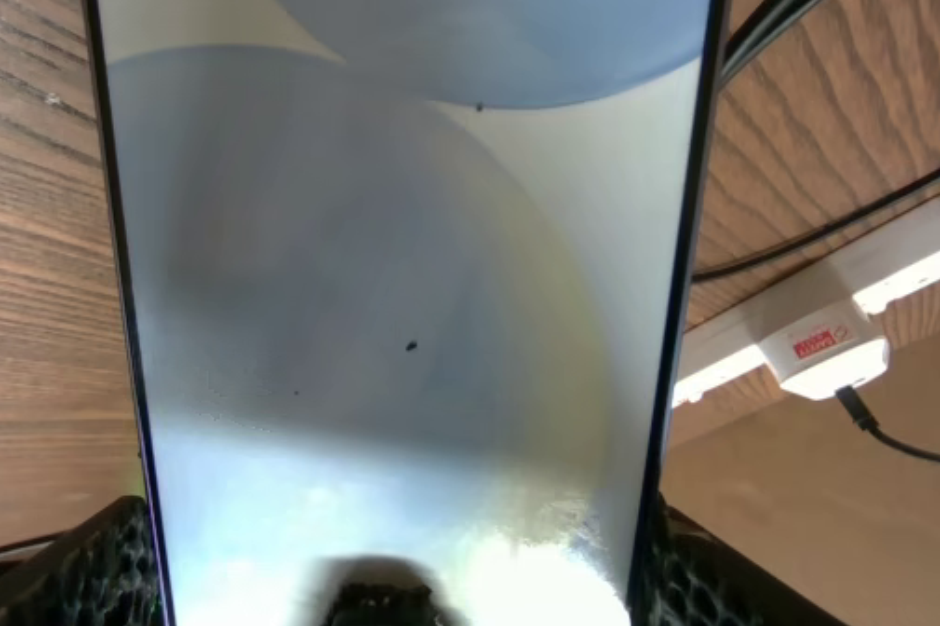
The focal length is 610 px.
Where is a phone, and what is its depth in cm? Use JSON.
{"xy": [402, 151], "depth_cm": 6.7}
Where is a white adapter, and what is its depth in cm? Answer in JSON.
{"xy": [929, 243], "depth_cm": 28.3}
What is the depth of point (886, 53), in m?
0.178
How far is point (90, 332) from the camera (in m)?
0.183
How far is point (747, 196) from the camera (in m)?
0.229
